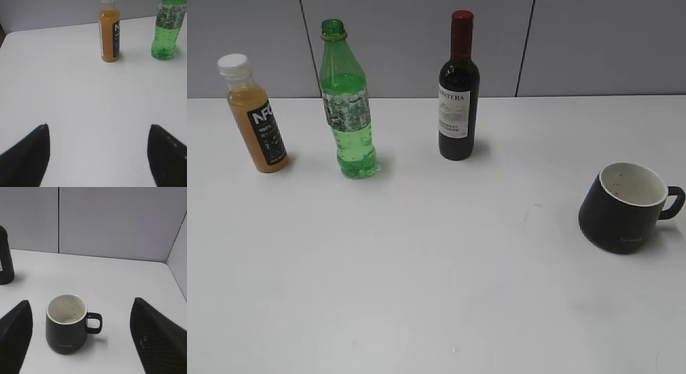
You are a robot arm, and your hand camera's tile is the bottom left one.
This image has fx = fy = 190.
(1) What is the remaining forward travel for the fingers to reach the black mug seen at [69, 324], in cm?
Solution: In the pointing direction, the distance still to close between the jaws and the black mug seen at [69, 324] is 17.0 cm.
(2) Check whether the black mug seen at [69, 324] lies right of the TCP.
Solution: nope
